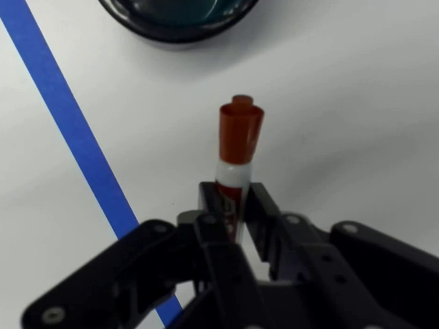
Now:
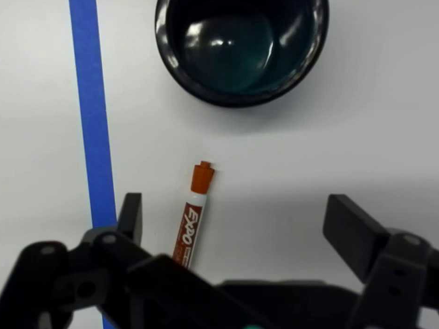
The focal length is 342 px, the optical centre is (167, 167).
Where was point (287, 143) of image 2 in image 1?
[271, 59]
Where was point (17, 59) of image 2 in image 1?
out of view
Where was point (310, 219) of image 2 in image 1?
[319, 128]
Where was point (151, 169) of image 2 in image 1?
[143, 139]
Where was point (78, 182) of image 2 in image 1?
[76, 179]
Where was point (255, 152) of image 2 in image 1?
[241, 81]
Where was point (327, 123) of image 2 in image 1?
[304, 23]
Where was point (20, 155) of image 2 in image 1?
[6, 174]
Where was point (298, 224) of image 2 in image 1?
[309, 138]
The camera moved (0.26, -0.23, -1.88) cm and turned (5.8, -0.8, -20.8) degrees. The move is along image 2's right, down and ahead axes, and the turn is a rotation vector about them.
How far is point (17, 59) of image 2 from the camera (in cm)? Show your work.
Same point in image 1: out of view, so can't triangulate
Depth by eye ≈ 30.2 cm
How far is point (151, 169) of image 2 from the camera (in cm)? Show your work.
Same point in image 1: (143, 139)
Lens distortion: small
Without the rotation = (143, 139) rotated by (-5.8, 0.8, 20.8) degrees = (153, 167)
Disparity in x = 153 − 151 = 2 px, too small to triangulate
Depth by eye ≈ 31.1 cm
